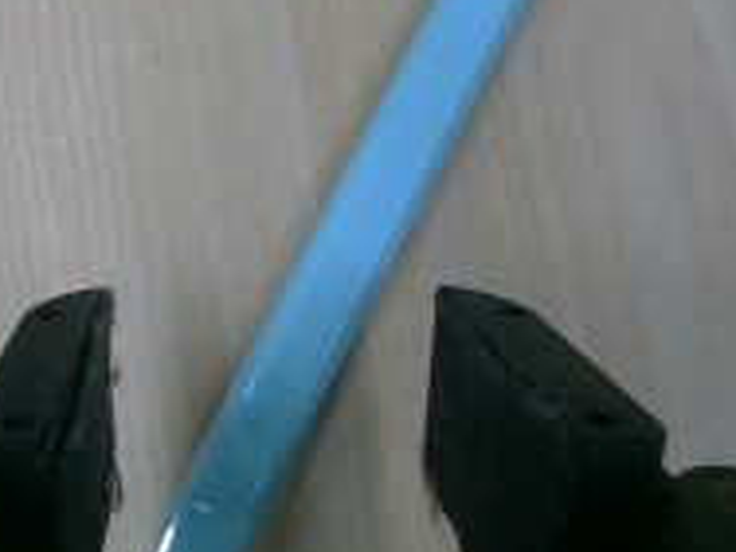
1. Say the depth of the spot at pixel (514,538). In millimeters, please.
Estimated at 81 millimeters.
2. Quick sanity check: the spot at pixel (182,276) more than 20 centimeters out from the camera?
No
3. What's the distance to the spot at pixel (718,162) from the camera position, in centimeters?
Depth: 13.7 centimeters.
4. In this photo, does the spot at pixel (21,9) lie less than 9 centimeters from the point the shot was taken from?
No
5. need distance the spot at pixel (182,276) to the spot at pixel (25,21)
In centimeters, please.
That's roughly 5.0 centimeters.
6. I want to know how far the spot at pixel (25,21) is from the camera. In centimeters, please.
I'd say 13.1 centimeters.
